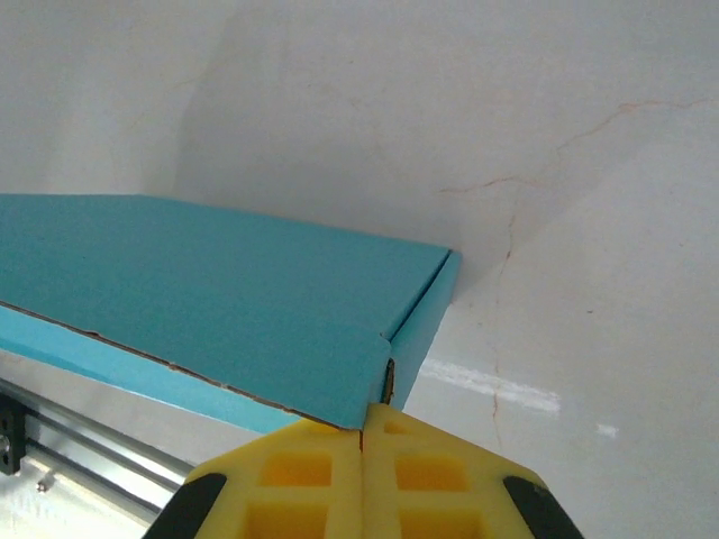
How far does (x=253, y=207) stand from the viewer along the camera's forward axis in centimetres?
25.2

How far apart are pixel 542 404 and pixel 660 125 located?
5.28 inches

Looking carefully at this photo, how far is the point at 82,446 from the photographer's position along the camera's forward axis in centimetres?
35.3

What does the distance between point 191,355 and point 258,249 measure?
0.285ft

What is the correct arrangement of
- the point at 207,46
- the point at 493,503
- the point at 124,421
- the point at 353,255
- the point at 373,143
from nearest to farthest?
the point at 493,503, the point at 353,255, the point at 373,143, the point at 207,46, the point at 124,421

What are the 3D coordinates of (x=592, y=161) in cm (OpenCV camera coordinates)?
(10.1, -4.6, 18.7)

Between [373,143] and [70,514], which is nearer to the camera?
[373,143]

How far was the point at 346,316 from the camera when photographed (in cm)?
12.0

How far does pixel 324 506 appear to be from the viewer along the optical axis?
5.8 centimetres

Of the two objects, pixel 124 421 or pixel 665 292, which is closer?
pixel 665 292

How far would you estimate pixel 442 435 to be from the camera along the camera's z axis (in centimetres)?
7.7

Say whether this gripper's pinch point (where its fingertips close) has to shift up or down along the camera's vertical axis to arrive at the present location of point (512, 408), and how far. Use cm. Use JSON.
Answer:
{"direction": "down", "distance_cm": 3.6}

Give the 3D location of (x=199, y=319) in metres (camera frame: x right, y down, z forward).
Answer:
(-0.039, 0.012, 0.109)

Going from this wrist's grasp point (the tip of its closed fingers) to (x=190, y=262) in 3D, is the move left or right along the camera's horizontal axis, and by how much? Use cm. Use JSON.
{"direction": "left", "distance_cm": 5.8}

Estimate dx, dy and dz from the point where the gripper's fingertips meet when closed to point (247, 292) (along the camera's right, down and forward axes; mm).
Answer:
(-33, -27, 35)

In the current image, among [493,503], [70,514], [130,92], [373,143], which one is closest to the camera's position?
[493,503]

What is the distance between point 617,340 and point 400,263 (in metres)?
0.11

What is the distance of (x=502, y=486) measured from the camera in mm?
61

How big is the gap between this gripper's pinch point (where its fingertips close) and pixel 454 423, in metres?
0.16

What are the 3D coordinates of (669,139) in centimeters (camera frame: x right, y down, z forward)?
(12.6, -5.2, 17.6)

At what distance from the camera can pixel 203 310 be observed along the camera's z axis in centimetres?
11.3

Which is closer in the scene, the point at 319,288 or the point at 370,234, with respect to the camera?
the point at 319,288

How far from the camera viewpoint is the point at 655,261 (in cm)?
18.6

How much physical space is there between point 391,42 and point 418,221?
0.09m

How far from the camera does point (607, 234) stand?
0.625 ft

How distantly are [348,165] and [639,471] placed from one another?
0.20m

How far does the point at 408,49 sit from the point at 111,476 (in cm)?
37.4
